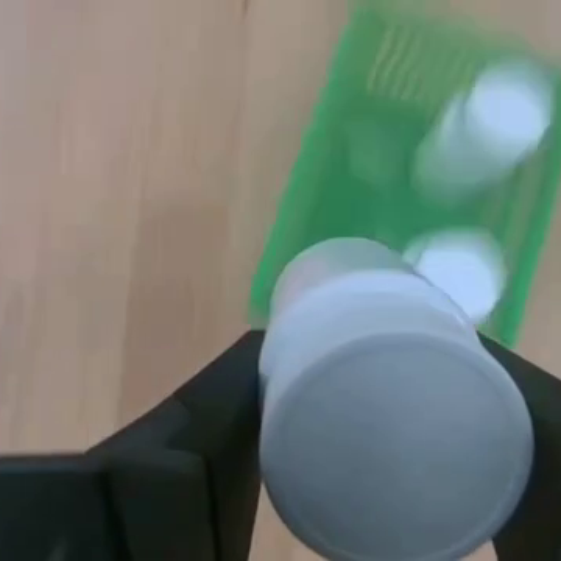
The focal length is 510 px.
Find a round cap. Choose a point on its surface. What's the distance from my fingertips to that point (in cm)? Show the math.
Where the fingertips would meet: pixel (349, 365), depth ~ 10.9 cm
Round cap: pixel (396, 443), depth ~ 6.8 cm
Forward = object depth - fingertip depth = 6.8 - 10.9 = -4.1 cm
Right of the fingertips ~ 0.3 cm
Down from the fingertips ~ 0.4 cm
Straight-line distance = sqrt(forward**2 + right**2 + down**2) = sqrt((-4.1)**2 + 0.3**2 + 0.4**2) = 4.1 cm
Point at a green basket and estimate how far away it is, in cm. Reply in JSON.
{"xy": [410, 55], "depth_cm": 27.5}
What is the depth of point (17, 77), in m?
0.27
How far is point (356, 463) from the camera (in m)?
0.07
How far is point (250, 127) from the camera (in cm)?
27.8
